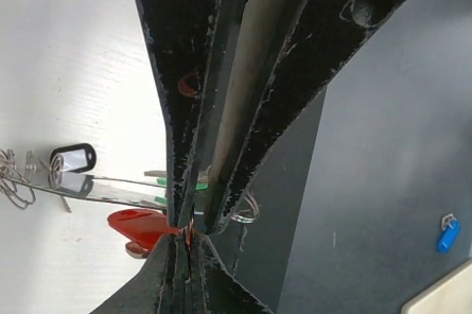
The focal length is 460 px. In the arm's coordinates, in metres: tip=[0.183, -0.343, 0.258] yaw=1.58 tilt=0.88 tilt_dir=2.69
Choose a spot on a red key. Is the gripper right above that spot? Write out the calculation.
Red key: at (139, 229)
Spot straight below the gripper: (46, 180)
Gap right in the image ≈ -0.010 m, ignoring height (the point only appears right of the landing spot because of the viewpoint)
Gap up in the image ≈ 0.003 m
Image right, in the arm's axes = (cos(yaw), sin(yaw)) = (cos(1.58), sin(1.58)) = (-0.009, 1.000)
Image up, in the arm's axes = (-sin(yaw), cos(yaw)) = (-1.000, -0.009)
Move = gap right × image right + gap up × image up = -0.010 × (-0.009, 1.000) + 0.003 × (-1.000, -0.009) = (-0.003, -0.010) m
Goal = tip + move = (0.183, -0.343) + (-0.003, -0.010) = (0.180, -0.353) m
Length of the move = √((-0.003)² + (-0.010)²) = 0.010 m
Lined up (within 0.02 m)? 0.010 < 0.02, so yes
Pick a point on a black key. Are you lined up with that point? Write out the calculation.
Black key: at (73, 157)
Spot straight below the gripper: (46, 180)
Gap right in the image ≈ 0.019 m
Gap up in the image ≈ 0.018 m
Image right, in the arm's axes = (cos(yaw), sin(yaw)) = (cos(1.58), sin(1.58)) = (-0.009, 1.000)
Image up, in the arm's axes = (-sin(yaw), cos(yaw)) = (-1.000, -0.009)
Move = gap right × image right + gap up × image up = 0.019 × (-0.009, 1.000) + 0.018 × (-1.000, -0.009) = (-0.018, 0.019) m
Goal = tip + move = (0.183, -0.343) + (-0.018, 0.019) = (0.165, -0.324) m
Length of the move = √((-0.018)² + 0.019²) = 0.026 m
Lined up (within 0.02 m)? 0.026 ≥ 0.02, so no
